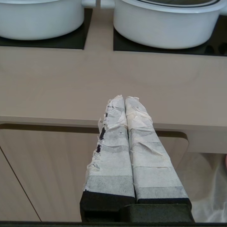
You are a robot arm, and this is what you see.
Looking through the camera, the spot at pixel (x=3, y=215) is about 0.730 metres away.
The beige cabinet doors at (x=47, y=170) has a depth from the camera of 0.503 metres.
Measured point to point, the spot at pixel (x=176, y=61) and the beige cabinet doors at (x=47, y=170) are 0.436 metres apart.
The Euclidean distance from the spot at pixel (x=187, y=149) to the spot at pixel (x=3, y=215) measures 0.699 metres.
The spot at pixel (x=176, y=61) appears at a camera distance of 0.551 metres.
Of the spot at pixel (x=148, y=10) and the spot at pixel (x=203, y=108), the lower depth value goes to the spot at pixel (x=203, y=108).
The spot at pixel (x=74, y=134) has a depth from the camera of 0.408 metres.
